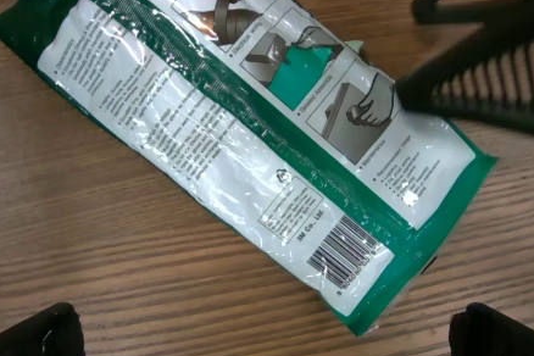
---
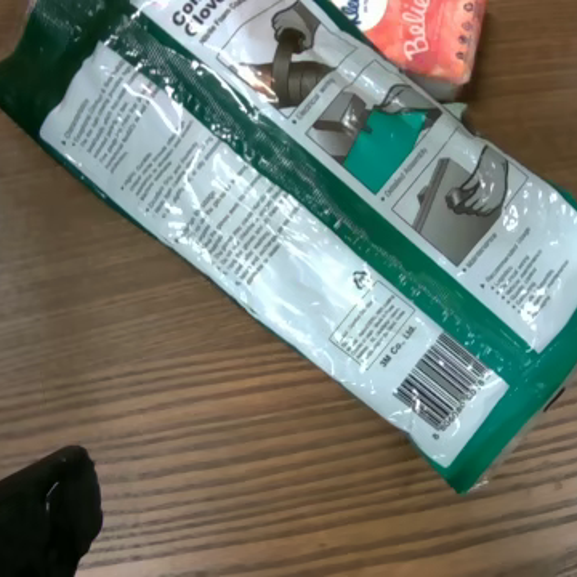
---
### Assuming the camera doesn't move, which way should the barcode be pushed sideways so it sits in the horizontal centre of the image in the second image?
Left

